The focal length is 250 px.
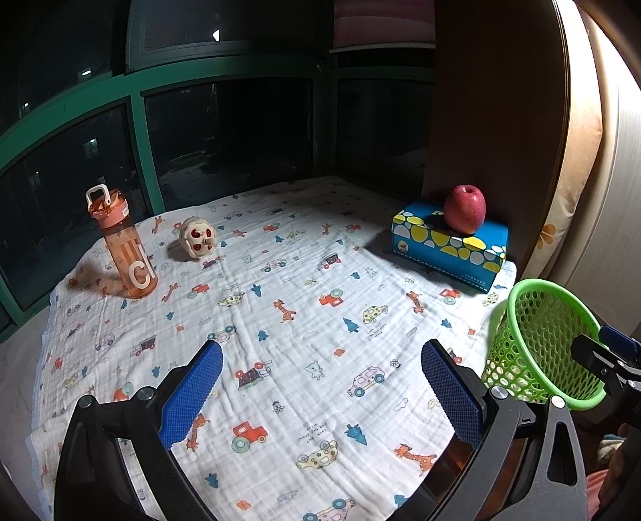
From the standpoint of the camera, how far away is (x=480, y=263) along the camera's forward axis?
36.0 cm

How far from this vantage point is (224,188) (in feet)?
2.277

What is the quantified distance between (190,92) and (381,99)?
1.868 feet

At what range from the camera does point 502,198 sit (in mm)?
402

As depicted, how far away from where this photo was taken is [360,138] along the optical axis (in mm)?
763

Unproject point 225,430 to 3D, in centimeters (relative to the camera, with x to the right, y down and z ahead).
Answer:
(-11.0, 18.3, 22.9)

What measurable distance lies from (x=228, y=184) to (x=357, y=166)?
1.492 ft

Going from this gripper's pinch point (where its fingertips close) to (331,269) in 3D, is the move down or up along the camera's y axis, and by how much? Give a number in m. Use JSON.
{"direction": "up", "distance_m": 0.042}

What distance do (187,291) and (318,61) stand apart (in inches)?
32.29

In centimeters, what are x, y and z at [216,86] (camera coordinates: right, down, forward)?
(-29.1, -52.1, 50.0)

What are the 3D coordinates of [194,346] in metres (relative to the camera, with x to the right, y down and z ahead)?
(-0.187, 0.110, 0.323)

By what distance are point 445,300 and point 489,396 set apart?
0.351m

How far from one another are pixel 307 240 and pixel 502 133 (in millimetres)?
494

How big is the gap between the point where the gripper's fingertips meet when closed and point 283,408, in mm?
182

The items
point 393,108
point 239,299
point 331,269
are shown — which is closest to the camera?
point 239,299

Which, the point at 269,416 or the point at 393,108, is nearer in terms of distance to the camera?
the point at 269,416

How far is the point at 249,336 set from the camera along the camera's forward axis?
343mm

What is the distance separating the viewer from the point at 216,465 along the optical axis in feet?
0.629

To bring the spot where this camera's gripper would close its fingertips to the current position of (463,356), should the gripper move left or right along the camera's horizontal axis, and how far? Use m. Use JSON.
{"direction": "right", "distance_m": 0.201}

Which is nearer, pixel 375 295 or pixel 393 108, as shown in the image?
pixel 375 295

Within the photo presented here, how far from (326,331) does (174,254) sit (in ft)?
1.365

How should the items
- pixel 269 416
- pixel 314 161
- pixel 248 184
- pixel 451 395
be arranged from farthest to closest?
1. pixel 314 161
2. pixel 248 184
3. pixel 269 416
4. pixel 451 395

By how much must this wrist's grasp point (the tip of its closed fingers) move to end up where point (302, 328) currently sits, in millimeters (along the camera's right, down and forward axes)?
(-25, 47, 225)

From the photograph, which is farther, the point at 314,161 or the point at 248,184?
the point at 314,161

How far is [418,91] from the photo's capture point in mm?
521

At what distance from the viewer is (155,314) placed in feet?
1.216

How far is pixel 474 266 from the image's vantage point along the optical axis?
377 mm
